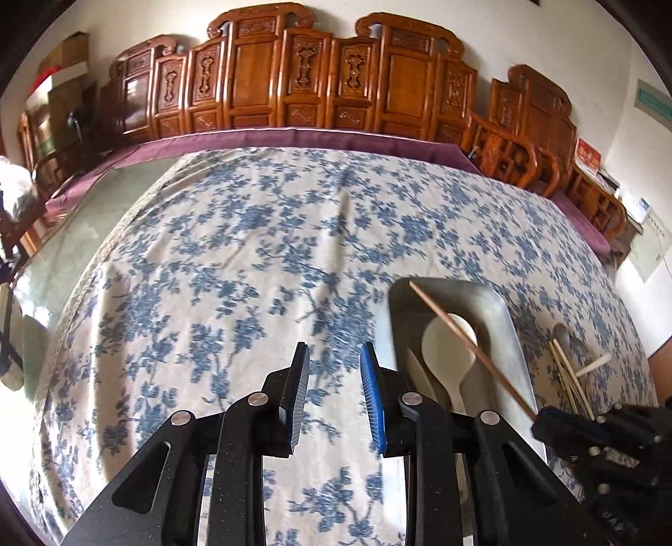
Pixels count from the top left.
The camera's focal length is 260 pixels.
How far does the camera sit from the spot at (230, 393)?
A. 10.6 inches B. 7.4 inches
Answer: B
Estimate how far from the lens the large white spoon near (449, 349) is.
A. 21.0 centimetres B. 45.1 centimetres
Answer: A
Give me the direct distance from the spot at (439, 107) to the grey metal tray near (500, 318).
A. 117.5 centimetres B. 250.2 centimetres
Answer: A
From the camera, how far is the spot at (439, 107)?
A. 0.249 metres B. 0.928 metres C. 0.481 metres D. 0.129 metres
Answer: B
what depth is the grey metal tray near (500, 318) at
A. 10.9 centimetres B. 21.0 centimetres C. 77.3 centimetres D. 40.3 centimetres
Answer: B
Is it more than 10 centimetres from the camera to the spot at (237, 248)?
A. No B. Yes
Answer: B
